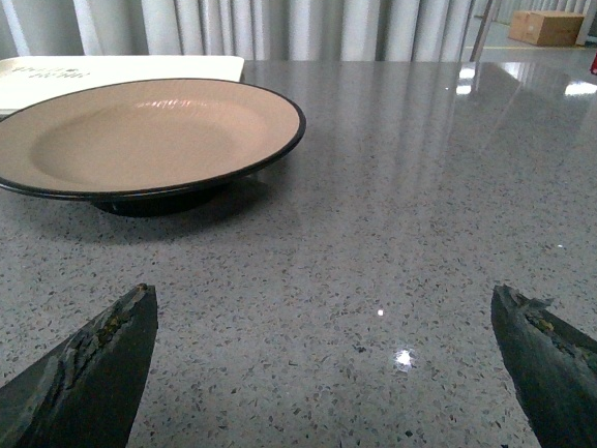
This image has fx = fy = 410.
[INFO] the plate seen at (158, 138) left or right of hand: left
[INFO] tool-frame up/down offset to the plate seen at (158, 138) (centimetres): down by 5.7
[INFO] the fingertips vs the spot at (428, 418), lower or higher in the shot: higher
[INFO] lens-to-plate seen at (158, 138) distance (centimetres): 35.1
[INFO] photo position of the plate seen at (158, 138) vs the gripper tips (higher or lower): higher
